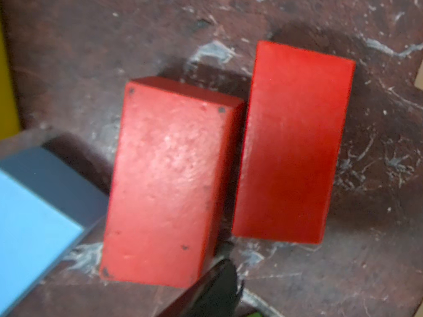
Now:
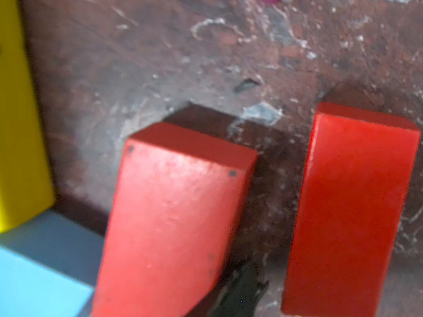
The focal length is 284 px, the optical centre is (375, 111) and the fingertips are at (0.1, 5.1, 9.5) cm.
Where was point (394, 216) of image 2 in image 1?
[334, 140]
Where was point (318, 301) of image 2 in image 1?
[267, 222]
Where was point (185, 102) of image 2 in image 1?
[144, 39]
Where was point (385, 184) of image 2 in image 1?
[324, 110]
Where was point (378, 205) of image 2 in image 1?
[318, 129]
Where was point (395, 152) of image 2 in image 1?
[331, 79]
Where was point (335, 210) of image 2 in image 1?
[279, 135]
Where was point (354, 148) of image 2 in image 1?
[294, 76]
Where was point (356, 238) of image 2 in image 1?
[300, 162]
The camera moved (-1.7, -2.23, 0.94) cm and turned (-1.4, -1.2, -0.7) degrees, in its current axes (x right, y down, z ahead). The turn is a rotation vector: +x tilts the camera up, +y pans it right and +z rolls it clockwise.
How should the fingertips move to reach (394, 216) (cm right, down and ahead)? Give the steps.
Same point in image 1: (334, 140)
Lens distortion: small
Without the rotation = (334, 140) rotated by (1.4, 1.2, 0.7) degrees = (340, 132)
Disparity in y = 132 - 216 = -84 px
Pixels from centre = 132 - 111 = 21 px
Depth = (focal length × move down - pixels from centre × move ahead) / disparity = (284 × (-2.23) - 21 × 0.94) / (-84) = (-633.32 - 19.74) / (-84) = -653.06 / (-84) = 7.8 cm
Right of the camera ≈ 0.5 cm
Down from the camera ≈ 2.7 cm
From the fingertips = (right, down, depth) - fingertips = (0.5, 2.7, 7.8) - (0.1, 5.1, 9.5) = (0.4, -2.4, -1.7) cm
Between the fingers? no
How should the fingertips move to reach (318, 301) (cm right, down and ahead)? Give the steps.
Same point in image 1: (267, 222)
Lens distortion: small
Without the rotation = (267, 222) rotated by (1.4, 1.2, 0.7) degrees = (273, 212)
Disparity in y = 212 - 301 = -89 px
Pixels from centre = 212 - 111 = 101 px
Depth = (focal length × move down - pixels from centre × move ahead) / disparity = (284 × (-2.23) - 101 × 0.94) / (-89) = (-633.32 - 94.94) / (-89) = -728.26 / (-89) = 8.2 cm
Right of the camera ≈ -1.6 cm
Down from the camera ≈ 5.1 cm
From the fingertips = (right, down, depth) - fingertips = (-1.6, 5.1, 8.2) - (0.1, 5.1, 9.5) = (-1.7, 0.0, -1.3) cm
Between the fingers? yes
